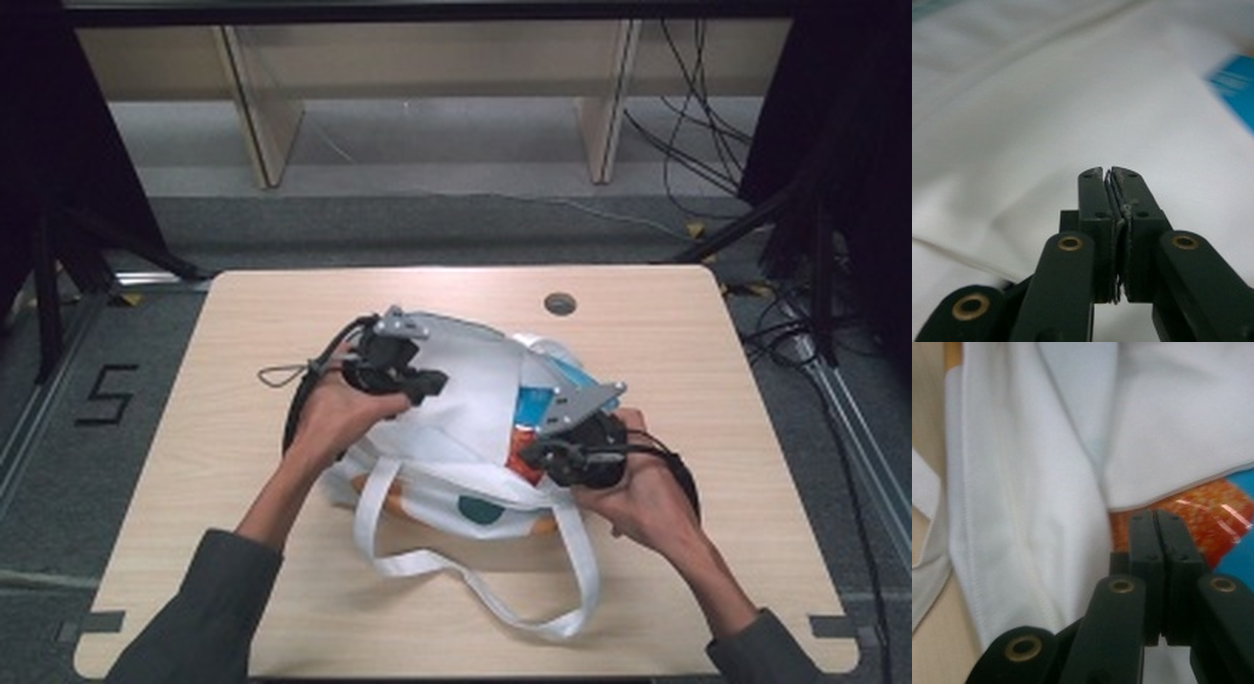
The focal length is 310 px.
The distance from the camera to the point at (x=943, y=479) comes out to 22.9 cm.
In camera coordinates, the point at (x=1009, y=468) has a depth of 17.4 cm.
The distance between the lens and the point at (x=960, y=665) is 17.7 cm.
